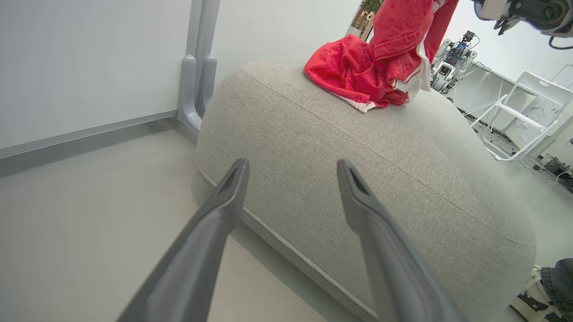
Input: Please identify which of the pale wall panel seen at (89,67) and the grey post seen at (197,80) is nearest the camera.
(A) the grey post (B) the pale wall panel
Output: (B) the pale wall panel
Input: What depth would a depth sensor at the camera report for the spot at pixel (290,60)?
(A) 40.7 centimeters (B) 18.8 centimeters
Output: (A) 40.7 centimeters
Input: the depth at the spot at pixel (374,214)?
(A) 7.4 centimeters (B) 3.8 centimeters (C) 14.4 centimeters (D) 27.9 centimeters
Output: (A) 7.4 centimeters
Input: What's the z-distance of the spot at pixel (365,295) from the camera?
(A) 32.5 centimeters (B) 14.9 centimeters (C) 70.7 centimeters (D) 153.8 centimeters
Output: (A) 32.5 centimeters
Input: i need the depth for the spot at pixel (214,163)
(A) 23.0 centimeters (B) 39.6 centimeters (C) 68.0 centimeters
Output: (B) 39.6 centimeters
